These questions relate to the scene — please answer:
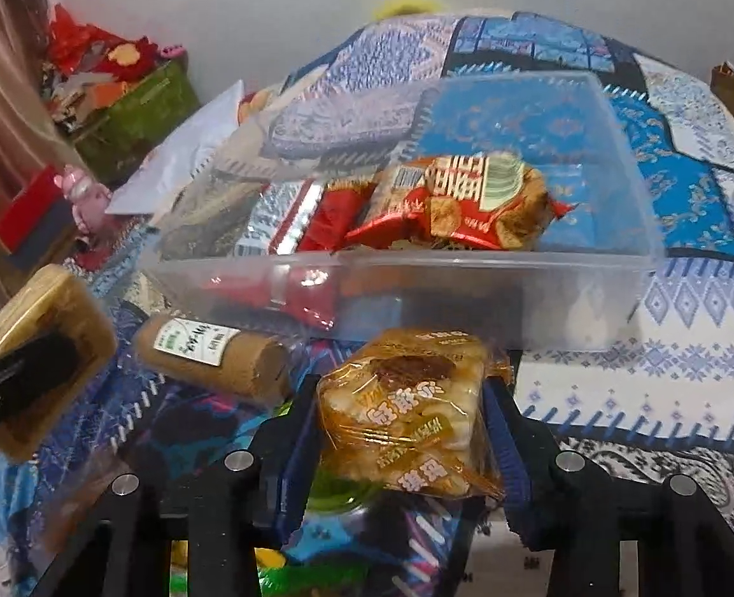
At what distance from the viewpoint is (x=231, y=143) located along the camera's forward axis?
432 mm

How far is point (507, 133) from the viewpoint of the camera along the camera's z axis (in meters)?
0.28

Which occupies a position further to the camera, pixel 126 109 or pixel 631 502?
pixel 126 109

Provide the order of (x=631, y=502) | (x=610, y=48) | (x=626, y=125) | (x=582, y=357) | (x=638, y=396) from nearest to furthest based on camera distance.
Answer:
1. (x=631, y=502)
2. (x=638, y=396)
3. (x=582, y=357)
4. (x=626, y=125)
5. (x=610, y=48)

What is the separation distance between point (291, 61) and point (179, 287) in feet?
4.74

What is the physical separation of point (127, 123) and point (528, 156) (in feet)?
4.90

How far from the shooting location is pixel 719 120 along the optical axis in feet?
0.89

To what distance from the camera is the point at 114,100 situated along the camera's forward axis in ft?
3.68

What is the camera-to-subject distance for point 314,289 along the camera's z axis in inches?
6.92

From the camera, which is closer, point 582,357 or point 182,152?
point 582,357

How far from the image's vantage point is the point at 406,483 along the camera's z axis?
0.10m

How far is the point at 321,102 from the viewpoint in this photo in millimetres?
406

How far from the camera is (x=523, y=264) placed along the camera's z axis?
0.415ft

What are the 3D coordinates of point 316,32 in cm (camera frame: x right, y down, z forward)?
(-20.4, -96.2, 119.1)

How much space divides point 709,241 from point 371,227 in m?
0.20

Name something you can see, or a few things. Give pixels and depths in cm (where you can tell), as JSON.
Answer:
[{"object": "orange snack packet", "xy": [405, 411], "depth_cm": 10.1}, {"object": "clear bin", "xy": [475, 309]}]

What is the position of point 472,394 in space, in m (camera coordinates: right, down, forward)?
(0.028, 0.026, 0.101)

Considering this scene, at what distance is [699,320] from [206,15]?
1752 mm
